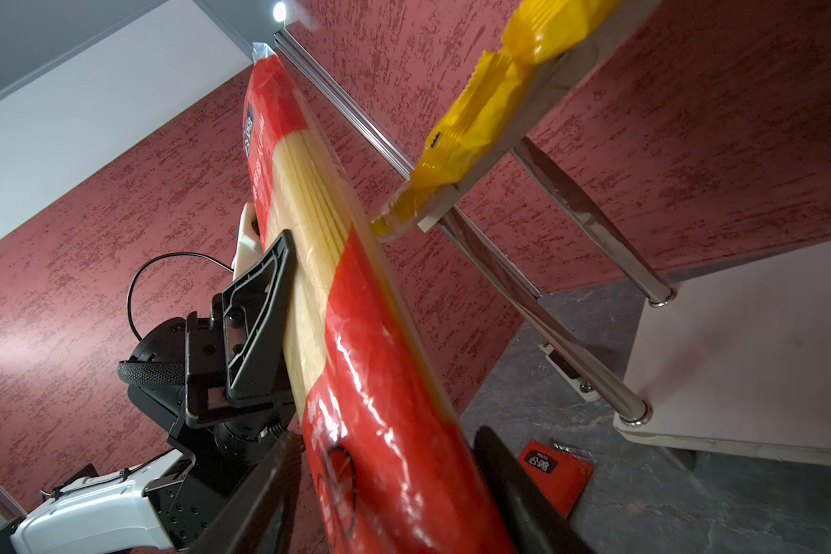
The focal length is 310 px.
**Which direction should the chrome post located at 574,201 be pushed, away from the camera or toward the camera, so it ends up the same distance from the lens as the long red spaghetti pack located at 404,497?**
toward the camera

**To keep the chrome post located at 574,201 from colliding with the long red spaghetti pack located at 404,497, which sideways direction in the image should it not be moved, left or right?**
left

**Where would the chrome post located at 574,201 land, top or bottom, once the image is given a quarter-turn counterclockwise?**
top

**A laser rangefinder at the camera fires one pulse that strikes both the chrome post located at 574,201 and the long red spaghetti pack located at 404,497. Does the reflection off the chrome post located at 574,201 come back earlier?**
no

